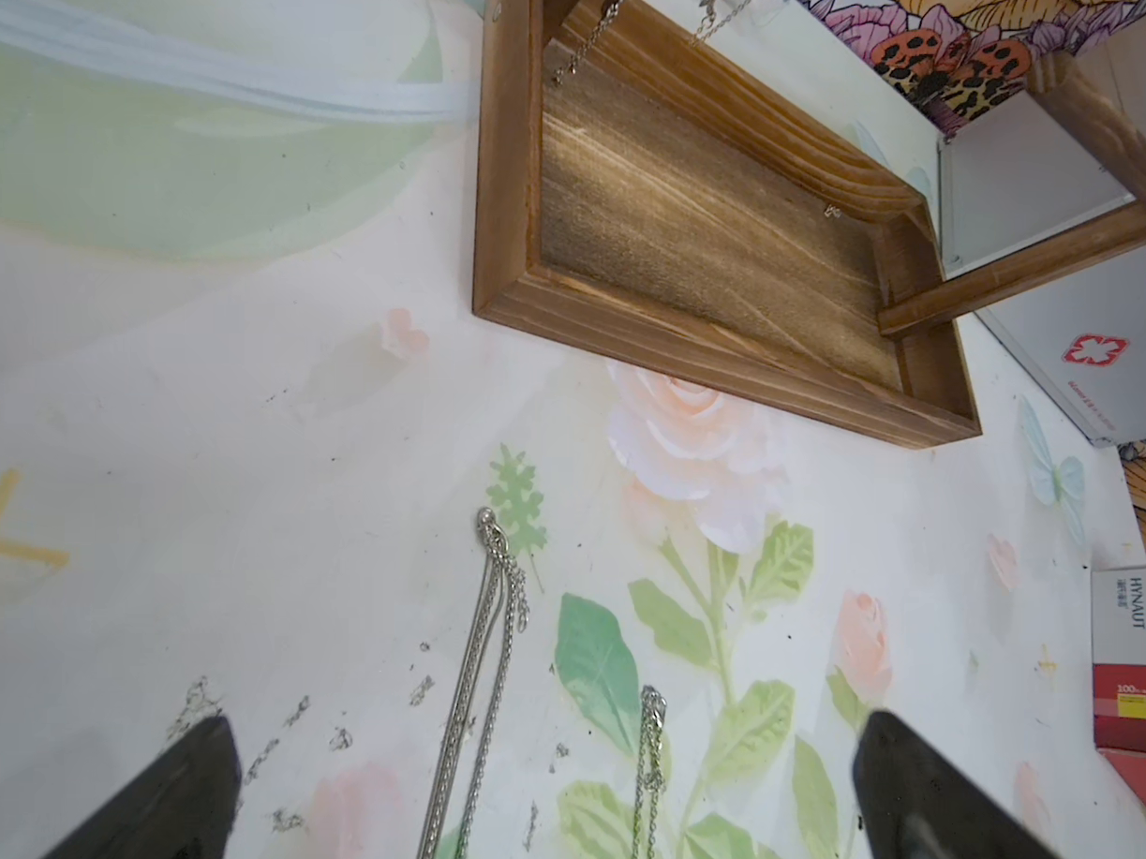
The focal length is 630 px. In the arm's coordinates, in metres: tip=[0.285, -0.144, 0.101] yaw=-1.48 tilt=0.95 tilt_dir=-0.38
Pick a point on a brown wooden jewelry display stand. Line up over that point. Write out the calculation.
Brown wooden jewelry display stand: at (696, 238)
Where the gripper would land: (361, 703)
Offset right in the picture ≈ 0.148 m
Offset up in the picture ≈ 0.190 m
Picture right, in the arm's axes = (cos(yaw), sin(yaw)) = (cos(-1.48), sin(-1.48)) = (0.091, -0.996)
Picture up, in the arm's axes = (-sin(yaw), cos(yaw)) = (0.996, 0.091)
Move = offset right × picture right + offset up × picture up = 0.148 × (0.091, -0.996) + 0.190 × (0.996, 0.091) = (0.203, -0.130) m
Target = tip + move = (0.285, -0.144) + (0.203, -0.130) = (0.488, -0.274) m
Distance to move = √(0.203² + (-0.130)²) = 0.241 m
Lined up already (within 0.02 m)? 0.241 ≥ 0.02, so no
